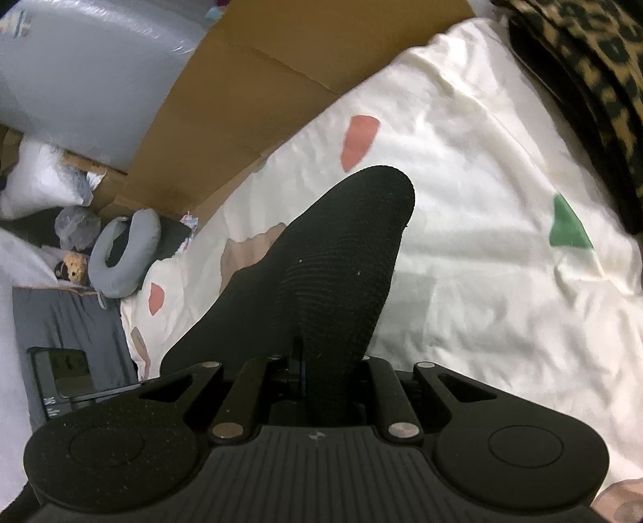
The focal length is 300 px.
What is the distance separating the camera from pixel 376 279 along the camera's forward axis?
10.5 centimetres

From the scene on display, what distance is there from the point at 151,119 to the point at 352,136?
18.10 inches

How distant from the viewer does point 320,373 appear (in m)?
0.093

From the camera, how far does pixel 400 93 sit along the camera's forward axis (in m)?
0.269

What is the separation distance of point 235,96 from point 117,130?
34.9cm

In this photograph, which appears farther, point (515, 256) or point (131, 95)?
point (131, 95)

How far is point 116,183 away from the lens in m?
0.622

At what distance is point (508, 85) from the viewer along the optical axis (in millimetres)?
175

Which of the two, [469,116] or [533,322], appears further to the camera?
[469,116]

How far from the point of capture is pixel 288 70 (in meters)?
0.339

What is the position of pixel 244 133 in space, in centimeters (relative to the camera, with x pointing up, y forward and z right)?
(24.3, 47.6, -13.1)

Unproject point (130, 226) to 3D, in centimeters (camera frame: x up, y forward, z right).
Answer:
(12.1, 67.6, -50.3)

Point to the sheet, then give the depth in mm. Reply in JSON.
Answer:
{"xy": [482, 282], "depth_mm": 179}

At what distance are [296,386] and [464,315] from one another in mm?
141

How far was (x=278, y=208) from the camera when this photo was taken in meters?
0.395

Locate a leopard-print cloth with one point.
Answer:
(595,81)

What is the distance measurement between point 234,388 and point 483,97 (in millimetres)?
269

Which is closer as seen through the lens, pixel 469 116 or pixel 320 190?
pixel 469 116

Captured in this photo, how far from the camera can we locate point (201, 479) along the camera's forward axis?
1.59 inches
